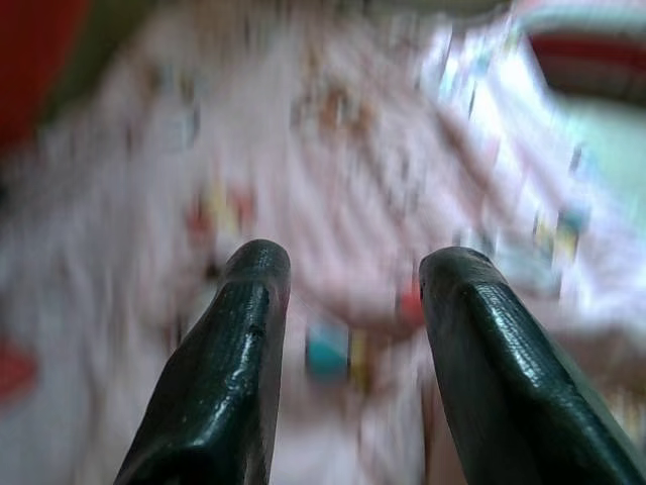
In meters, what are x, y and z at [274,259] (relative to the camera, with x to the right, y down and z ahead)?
(-0.012, 0.004, 0.093)

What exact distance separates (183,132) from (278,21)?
49.2cm

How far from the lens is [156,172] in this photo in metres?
0.53

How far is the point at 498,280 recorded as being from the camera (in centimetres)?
7.6

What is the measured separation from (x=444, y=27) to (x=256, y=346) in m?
1.06

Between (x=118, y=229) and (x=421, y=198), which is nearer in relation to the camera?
(x=118, y=229)

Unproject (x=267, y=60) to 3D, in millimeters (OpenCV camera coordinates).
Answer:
(-121, -378, 835)

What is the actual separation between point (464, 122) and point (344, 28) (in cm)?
43.7

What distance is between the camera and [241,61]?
82.4 centimetres

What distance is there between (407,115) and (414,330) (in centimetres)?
47.8

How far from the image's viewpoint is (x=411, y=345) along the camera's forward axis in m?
0.36

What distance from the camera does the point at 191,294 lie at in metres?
0.35

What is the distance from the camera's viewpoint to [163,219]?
0.49 metres

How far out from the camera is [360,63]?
33.39 inches

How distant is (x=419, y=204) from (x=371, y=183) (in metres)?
0.08

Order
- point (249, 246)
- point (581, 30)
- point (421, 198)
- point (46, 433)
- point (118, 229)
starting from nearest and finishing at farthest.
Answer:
point (249, 246), point (46, 433), point (118, 229), point (421, 198), point (581, 30)

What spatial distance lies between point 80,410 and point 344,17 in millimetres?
985

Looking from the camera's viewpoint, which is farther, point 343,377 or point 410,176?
point 410,176

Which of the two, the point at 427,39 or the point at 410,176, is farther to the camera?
the point at 427,39

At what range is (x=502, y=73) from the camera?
2.711ft

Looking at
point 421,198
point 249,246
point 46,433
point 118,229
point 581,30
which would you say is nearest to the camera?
point 249,246

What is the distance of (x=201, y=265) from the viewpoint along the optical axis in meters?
0.37

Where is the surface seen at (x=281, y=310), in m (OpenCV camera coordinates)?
(-0.009, 0.013, 0.080)
